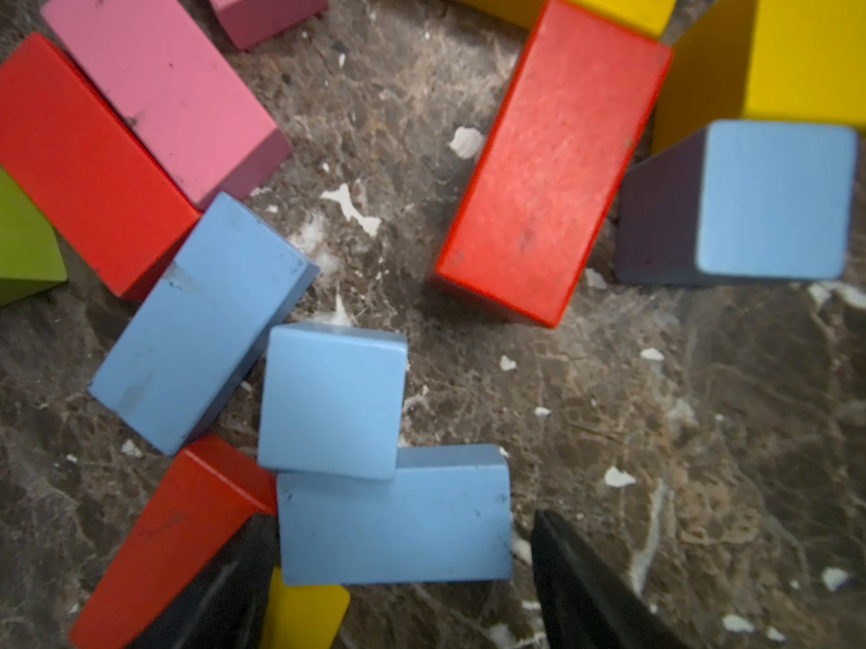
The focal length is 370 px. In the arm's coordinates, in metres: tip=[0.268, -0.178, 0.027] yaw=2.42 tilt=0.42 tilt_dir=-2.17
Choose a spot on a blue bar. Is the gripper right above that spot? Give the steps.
Blue bar: at (392, 546)
Spot straight below the gripper: (398, 526)
Gap right in the picture ≈ -0.001 m
Gap up in the picture ≈ -0.005 m
Picture right, in the arm's axes = (cos(yaw), sin(yaw)) = (cos(2.42), sin(2.42)) = (-0.751, 0.661)
Picture up, in the arm's axes = (-sin(yaw), cos(yaw)) = (-0.661, -0.751)
Move = gap right × picture right + gap up × picture up = -0.001 × (-0.751, 0.661) + (-0.005) × (-0.661, -0.751) = (0.004, 0.003) m
New position = tip + move = (0.268, -0.178) + (0.004, 0.003) = (0.272, -0.175) m
Distance to move = √(0.004² + 0.003²) = 0.005 m
Lined up (within 0.02 m)? 0.005 < 0.02, so yes
